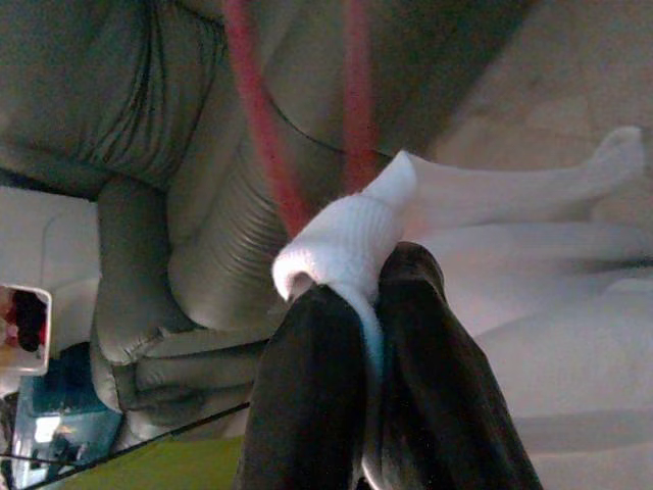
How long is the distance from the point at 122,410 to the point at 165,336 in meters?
0.320

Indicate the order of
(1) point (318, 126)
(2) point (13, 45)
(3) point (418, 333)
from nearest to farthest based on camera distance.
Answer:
1. (3) point (418, 333)
2. (1) point (318, 126)
3. (2) point (13, 45)

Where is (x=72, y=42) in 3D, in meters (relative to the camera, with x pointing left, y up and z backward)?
(0.592, 0.463, -0.938)

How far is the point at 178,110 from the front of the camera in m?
1.052

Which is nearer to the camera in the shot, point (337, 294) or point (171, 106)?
point (337, 294)

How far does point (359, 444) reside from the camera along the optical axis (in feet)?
0.198

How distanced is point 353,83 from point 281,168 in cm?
19.7

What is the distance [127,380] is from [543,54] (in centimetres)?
119.3

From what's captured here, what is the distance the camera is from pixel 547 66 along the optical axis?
80.9 centimetres

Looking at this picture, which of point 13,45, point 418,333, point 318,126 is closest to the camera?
point 418,333

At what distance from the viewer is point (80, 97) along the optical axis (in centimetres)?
100.4

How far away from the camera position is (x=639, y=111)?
2.224 ft

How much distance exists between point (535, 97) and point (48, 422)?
139.9 cm

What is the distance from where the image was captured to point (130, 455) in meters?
0.795

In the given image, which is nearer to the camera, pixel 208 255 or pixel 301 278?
pixel 301 278

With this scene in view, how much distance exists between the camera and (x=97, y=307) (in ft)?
3.373

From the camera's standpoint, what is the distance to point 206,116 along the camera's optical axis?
1025 millimetres

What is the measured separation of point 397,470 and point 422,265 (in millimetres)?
35

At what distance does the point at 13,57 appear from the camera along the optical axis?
931 mm

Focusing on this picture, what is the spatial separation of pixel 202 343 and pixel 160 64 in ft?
2.291

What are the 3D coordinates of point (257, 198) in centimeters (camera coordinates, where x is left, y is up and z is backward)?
(14.0, 8.7, -78.9)

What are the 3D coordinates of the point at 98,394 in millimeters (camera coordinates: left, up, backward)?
(604, -391, -1063)

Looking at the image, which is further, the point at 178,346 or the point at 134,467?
the point at 178,346
